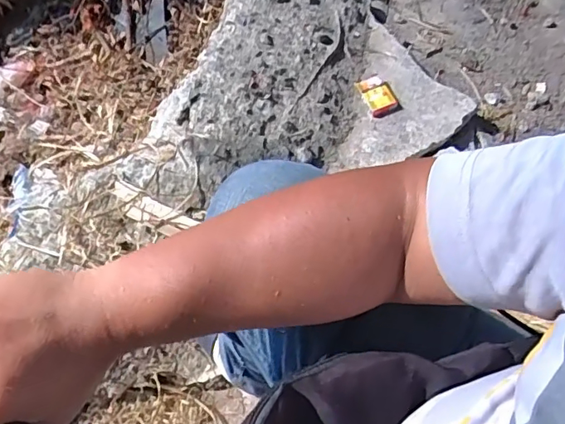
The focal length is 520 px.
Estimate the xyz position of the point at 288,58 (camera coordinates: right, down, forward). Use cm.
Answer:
(1.1, -30.0, 101.7)

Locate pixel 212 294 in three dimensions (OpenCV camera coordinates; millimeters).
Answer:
(-45, 53, 333)

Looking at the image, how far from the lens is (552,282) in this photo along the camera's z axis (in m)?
0.290

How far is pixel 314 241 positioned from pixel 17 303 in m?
0.185

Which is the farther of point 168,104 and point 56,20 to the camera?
point 56,20

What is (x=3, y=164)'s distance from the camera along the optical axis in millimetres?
1040

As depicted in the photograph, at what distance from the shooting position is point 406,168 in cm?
36.9

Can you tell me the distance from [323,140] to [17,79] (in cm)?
70.7

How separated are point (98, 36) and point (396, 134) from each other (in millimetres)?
754

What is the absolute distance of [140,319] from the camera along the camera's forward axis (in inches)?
12.79

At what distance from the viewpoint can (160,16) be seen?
1217 mm

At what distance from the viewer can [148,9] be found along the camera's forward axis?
121.6 cm

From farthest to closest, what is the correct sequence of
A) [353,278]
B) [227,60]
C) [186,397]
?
1. [227,60]
2. [186,397]
3. [353,278]

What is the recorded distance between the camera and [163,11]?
1.216m

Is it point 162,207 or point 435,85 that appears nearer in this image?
point 162,207

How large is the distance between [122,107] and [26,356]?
89.1 cm

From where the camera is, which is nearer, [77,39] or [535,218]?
[535,218]

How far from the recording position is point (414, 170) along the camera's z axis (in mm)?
366

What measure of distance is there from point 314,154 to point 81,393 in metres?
0.689

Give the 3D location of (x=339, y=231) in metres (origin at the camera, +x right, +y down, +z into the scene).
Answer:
(0.037, 0.012, 0.337)

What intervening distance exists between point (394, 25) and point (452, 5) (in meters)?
0.195

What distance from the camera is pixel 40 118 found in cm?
112.3

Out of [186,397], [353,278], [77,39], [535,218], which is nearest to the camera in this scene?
[535,218]
